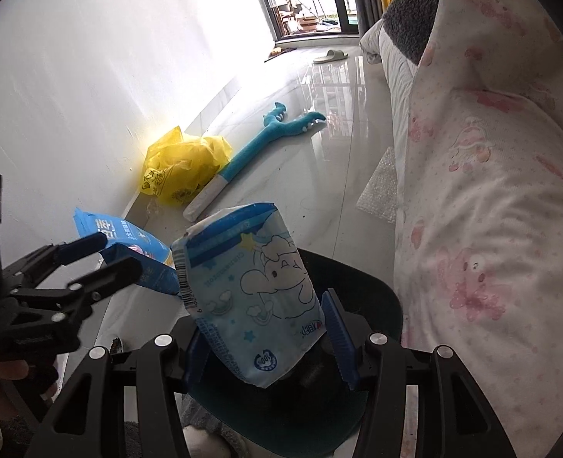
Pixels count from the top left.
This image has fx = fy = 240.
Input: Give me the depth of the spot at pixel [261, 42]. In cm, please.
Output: It's about 140.1 cm away.
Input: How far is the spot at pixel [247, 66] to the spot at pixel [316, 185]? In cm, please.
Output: It comes to 116.4 cm.
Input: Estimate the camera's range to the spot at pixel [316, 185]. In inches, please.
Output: Its depth is about 27.3 in.
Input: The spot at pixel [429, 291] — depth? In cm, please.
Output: Depth: 15.4 cm.
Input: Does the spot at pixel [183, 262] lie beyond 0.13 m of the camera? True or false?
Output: false
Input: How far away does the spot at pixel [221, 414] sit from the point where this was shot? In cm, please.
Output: Roughly 19.3 cm.
